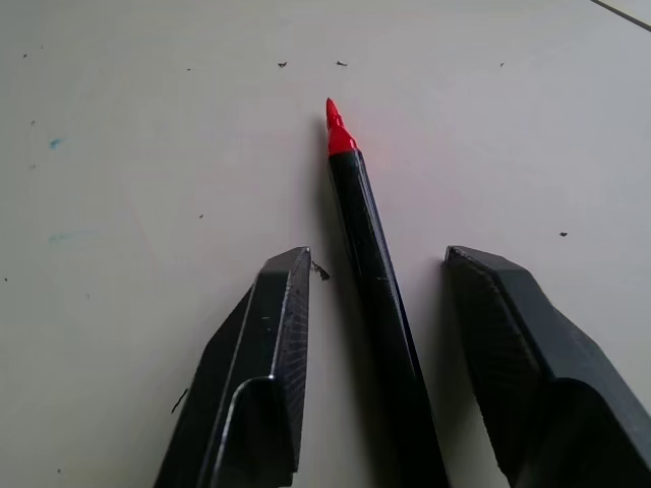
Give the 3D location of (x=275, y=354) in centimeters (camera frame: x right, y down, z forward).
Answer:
(-0.7, 1.7, 6.2)

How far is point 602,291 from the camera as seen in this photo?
92 mm

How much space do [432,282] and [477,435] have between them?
0.112ft

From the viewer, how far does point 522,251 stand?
0.327 feet

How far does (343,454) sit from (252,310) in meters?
0.037

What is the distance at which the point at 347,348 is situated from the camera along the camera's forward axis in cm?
9.2

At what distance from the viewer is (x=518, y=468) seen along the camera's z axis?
64 mm

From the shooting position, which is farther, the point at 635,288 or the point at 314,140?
the point at 314,140

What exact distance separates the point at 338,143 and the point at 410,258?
0.126 feet

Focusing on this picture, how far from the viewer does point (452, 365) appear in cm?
8.7

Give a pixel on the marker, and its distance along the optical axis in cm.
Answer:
(370,275), 9.7 cm

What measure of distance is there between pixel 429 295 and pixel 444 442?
0.032 m

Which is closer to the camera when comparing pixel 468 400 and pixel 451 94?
pixel 468 400

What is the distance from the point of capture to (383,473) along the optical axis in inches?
3.13

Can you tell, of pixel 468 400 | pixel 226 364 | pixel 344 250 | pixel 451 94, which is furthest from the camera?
pixel 451 94

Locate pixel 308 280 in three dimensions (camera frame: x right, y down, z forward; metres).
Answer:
(-0.003, 0.009, 0.100)

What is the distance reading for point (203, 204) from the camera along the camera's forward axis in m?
0.115

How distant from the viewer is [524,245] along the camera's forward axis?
0.100 m
